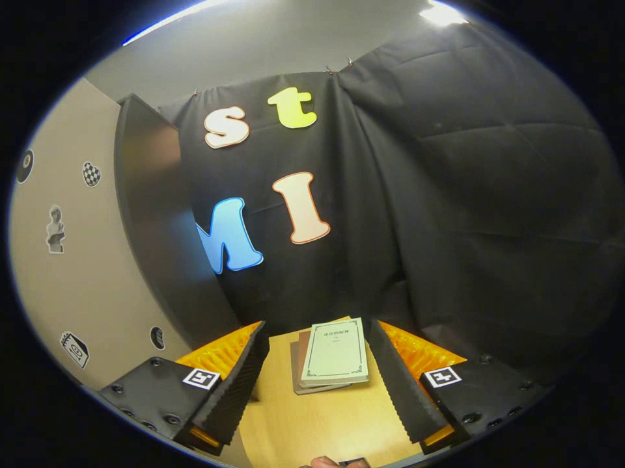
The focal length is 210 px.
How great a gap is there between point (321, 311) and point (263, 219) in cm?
51.4

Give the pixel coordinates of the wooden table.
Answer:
(317,422)

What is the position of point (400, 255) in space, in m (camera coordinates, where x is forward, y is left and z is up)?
(0.746, -0.337, -0.091)

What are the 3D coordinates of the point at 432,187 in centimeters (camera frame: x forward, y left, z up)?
(57.7, -38.4, 17.2)

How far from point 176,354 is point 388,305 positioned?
82.6cm

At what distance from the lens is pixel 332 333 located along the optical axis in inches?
22.22

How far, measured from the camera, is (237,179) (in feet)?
2.480

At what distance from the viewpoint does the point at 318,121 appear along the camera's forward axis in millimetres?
787

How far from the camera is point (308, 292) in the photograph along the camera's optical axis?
0.847 m

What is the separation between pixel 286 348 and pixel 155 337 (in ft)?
1.770

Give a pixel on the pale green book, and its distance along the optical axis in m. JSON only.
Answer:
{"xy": [334, 351], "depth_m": 0.476}

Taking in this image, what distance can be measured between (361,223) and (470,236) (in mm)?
415

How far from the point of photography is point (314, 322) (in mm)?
866

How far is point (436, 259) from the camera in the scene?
61.5 centimetres

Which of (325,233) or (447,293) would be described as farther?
(325,233)

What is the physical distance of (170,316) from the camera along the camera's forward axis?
284 mm

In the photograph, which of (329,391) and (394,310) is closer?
(329,391)

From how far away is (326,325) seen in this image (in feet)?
2.025

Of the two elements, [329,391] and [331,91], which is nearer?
[329,391]
